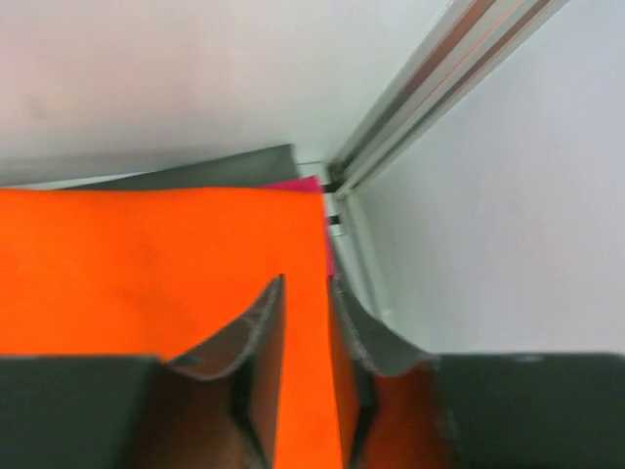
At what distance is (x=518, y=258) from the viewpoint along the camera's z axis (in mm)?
212

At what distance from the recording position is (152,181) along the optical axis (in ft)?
0.902

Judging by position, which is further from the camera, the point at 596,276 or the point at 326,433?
the point at 326,433

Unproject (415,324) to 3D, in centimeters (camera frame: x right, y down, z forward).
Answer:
(8.5, 7.3, 31.1)

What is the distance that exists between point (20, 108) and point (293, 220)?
0.511ft

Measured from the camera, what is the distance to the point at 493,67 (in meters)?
0.205

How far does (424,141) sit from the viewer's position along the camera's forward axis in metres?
0.268

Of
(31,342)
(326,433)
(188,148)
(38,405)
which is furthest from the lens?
(188,148)

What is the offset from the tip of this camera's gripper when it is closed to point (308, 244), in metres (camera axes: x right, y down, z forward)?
(0.000, -0.015, 0.094)

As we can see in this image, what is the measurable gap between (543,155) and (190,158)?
0.230 metres

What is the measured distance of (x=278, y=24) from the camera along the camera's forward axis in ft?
0.590

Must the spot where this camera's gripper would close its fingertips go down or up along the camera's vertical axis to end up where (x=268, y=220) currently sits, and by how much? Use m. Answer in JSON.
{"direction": "up", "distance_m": 0.030}

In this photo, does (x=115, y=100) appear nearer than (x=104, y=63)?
No

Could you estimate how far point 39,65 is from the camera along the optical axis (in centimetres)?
16.7

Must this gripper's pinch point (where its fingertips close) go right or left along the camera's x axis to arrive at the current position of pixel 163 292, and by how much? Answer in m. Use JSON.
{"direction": "left", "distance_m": 0.080}

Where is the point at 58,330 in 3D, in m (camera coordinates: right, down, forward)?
(-0.127, 0.048, 0.190)

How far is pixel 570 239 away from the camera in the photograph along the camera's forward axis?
183 mm

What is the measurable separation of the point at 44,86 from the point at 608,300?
28.1 centimetres

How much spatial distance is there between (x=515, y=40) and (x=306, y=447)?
24.3cm

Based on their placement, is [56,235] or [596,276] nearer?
[596,276]

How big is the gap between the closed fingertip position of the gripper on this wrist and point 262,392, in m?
0.077

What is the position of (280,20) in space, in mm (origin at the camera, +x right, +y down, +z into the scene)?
(-14, -100, 177)

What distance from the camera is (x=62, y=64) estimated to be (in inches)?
6.69

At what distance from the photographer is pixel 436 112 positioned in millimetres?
249

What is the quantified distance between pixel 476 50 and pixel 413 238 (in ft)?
0.461

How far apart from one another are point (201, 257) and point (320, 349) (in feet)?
0.293

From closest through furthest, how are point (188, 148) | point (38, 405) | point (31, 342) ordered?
1. point (38, 405)
2. point (31, 342)
3. point (188, 148)
